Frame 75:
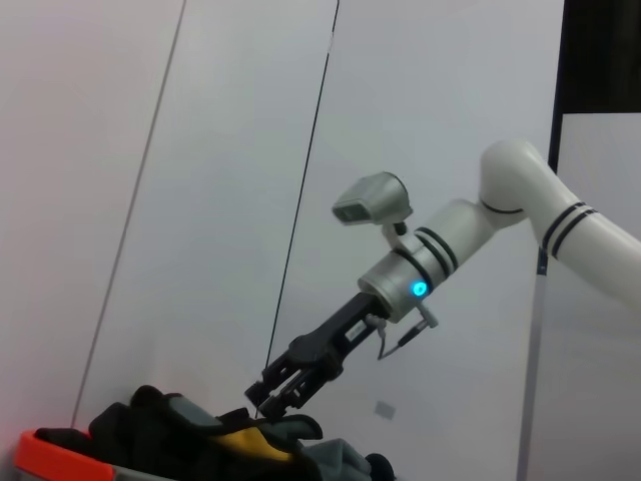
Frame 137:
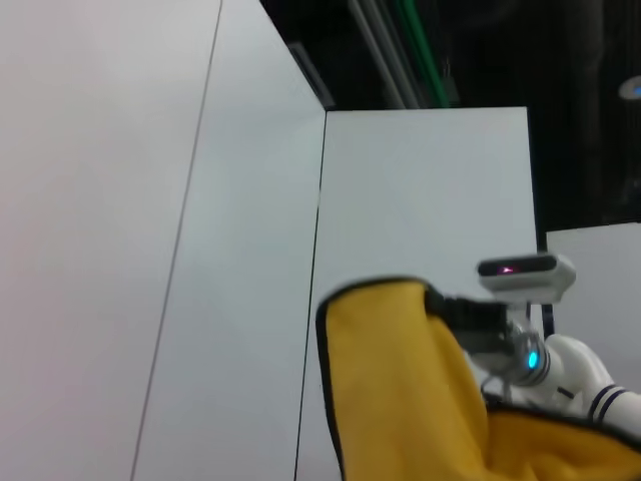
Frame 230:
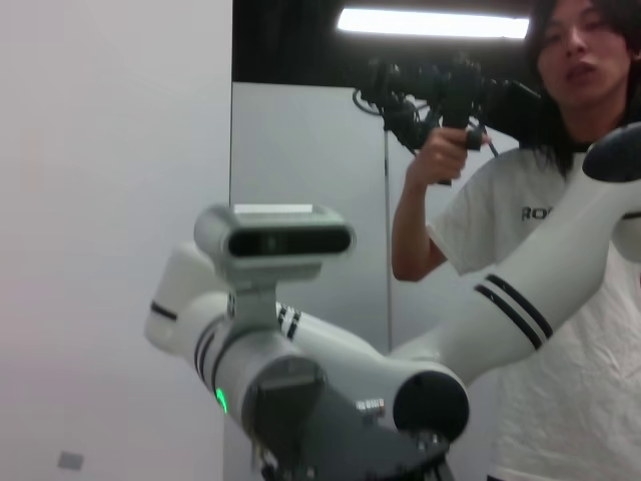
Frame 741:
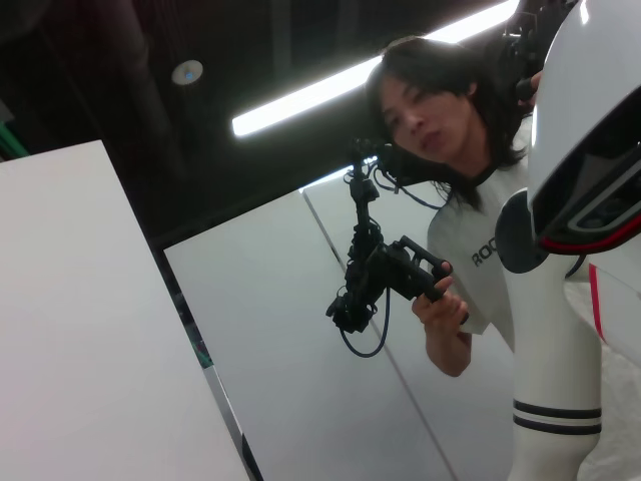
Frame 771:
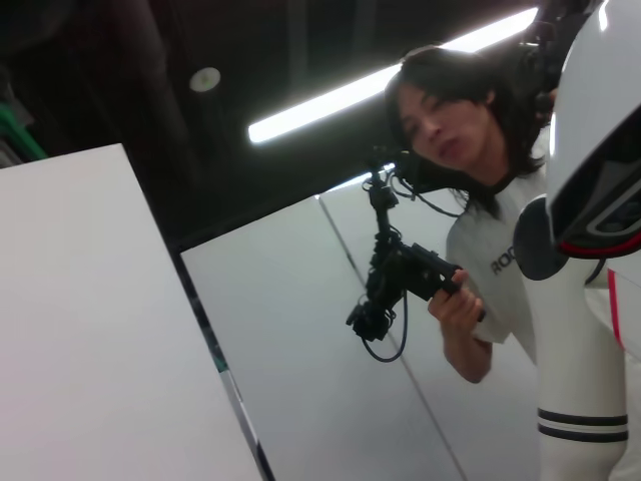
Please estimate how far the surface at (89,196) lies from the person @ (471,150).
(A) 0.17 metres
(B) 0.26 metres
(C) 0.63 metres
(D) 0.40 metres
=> (C)
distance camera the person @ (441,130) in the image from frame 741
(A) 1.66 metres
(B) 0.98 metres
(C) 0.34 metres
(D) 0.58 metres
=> (B)
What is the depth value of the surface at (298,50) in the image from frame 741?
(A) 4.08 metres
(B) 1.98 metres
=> (A)
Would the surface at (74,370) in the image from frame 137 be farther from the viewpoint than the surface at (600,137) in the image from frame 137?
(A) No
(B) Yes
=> (A)
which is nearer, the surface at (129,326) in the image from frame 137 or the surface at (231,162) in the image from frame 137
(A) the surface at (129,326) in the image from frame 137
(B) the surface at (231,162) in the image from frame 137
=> (A)
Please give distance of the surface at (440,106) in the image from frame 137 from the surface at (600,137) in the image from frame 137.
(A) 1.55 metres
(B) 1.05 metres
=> (A)
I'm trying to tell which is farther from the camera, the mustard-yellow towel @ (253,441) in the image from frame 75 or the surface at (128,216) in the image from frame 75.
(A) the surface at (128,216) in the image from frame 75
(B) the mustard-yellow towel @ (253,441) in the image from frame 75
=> (A)
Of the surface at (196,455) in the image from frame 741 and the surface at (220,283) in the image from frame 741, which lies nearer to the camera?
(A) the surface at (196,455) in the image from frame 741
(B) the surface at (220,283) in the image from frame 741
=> (A)
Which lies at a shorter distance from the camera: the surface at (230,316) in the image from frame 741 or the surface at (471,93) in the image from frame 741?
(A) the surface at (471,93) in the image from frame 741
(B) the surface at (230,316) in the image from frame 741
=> (A)
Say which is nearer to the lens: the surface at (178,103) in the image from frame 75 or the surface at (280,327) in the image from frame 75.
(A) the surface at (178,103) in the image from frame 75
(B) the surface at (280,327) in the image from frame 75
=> (A)
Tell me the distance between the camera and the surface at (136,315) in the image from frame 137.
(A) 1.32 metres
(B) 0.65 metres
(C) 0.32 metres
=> (B)
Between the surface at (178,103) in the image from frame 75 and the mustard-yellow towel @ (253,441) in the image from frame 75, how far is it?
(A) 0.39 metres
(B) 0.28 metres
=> (A)
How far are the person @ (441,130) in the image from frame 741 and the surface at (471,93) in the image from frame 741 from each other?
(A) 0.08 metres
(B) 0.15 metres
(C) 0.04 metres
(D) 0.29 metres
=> (A)
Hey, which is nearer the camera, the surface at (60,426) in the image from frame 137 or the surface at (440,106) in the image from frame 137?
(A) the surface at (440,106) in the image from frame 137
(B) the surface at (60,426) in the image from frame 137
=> (B)
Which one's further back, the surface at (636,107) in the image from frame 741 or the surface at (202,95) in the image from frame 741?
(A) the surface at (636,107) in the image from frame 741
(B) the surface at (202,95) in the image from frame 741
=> (B)
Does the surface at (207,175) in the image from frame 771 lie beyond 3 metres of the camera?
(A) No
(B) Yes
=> (B)
